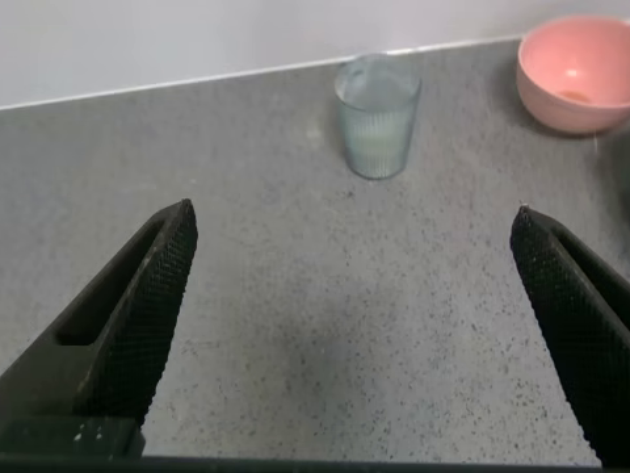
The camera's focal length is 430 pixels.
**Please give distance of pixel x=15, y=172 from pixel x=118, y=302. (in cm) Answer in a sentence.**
The vector from pixel x=15, y=172 to pixel x=118, y=302 has a length of 60.6 centimetres.

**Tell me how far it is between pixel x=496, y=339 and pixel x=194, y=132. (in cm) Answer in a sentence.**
The straight-line distance between pixel x=496, y=339 and pixel x=194, y=132 is 43.4 centimetres.

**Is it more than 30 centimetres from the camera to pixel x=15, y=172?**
Yes

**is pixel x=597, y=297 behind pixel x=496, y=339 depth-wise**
No

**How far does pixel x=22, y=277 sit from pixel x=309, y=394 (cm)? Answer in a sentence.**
The distance separating pixel x=309, y=394 and pixel x=22, y=277 is roughly 34.7 centimetres.

